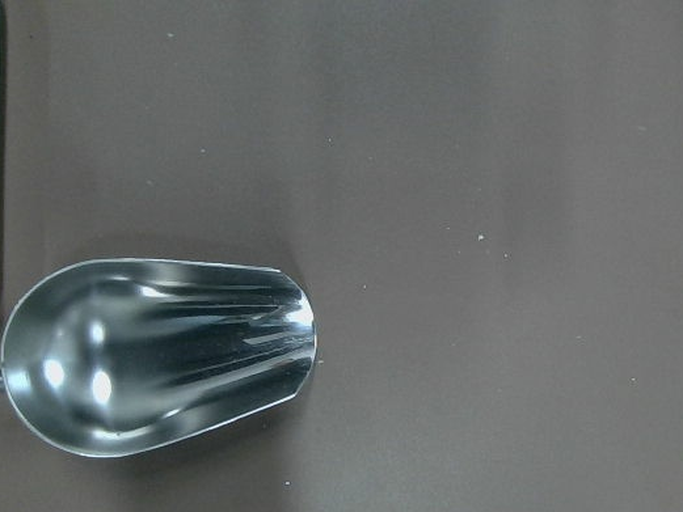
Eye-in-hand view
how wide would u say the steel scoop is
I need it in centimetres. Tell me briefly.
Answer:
Close to 9.7 cm.
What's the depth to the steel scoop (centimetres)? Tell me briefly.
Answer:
About 32.2 cm.
